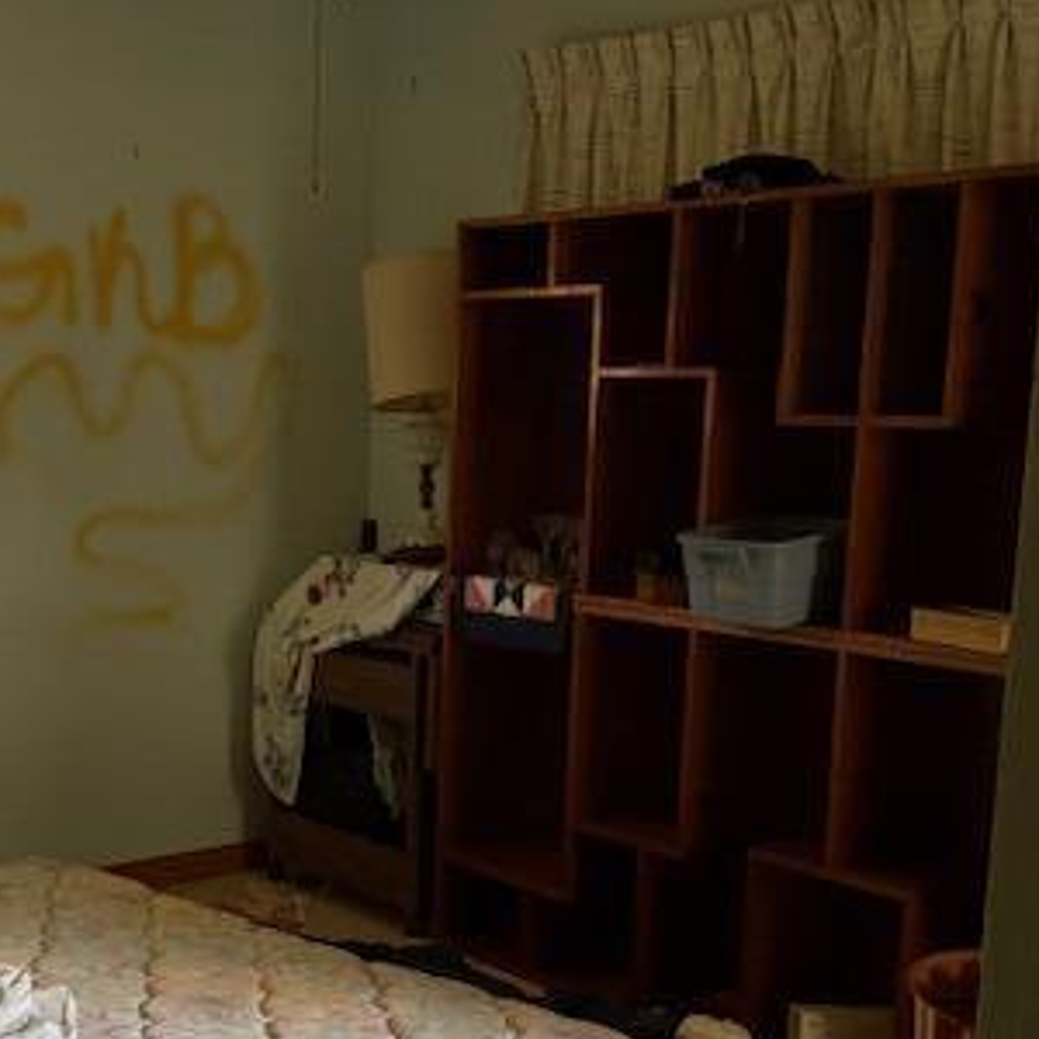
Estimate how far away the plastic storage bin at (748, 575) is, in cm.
323.2
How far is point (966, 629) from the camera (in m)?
2.904
